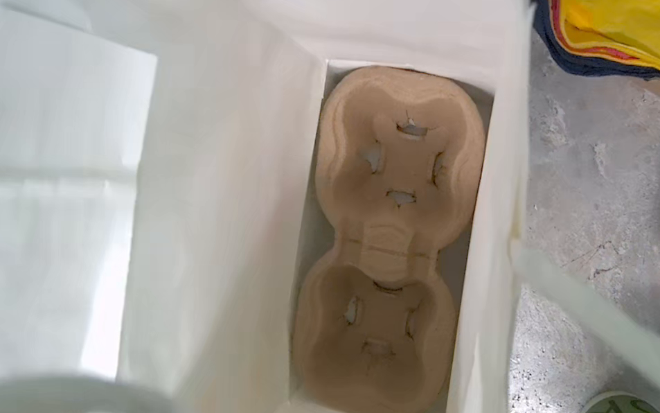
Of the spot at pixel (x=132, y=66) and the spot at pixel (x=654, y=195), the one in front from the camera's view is the spot at pixel (x=132, y=66).
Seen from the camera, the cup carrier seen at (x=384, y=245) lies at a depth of 10.3 inches.
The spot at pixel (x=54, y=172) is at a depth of 5.9 inches.
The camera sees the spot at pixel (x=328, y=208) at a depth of 10.5 inches.
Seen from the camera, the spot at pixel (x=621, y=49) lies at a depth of 10.0 inches.
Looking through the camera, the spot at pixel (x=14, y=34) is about 5.2 inches away.
